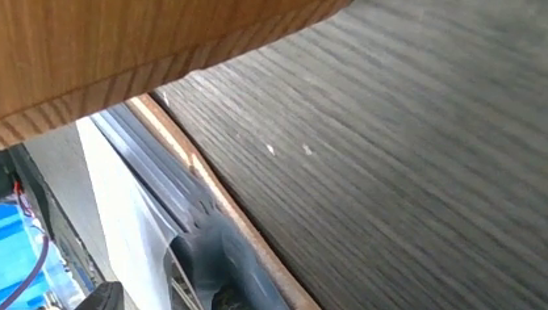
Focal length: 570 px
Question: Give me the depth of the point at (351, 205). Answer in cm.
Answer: 9.0 centimetres.

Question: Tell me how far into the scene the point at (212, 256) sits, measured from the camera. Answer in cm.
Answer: 14.0 centimetres from the camera.

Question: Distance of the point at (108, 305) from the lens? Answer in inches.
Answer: Maybe 4.5 inches.

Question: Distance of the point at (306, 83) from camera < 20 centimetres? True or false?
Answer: True.

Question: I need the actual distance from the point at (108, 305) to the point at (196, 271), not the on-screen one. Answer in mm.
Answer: Just about 33 millimetres.

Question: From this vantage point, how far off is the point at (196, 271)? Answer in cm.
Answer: 14.3 centimetres, roughly.

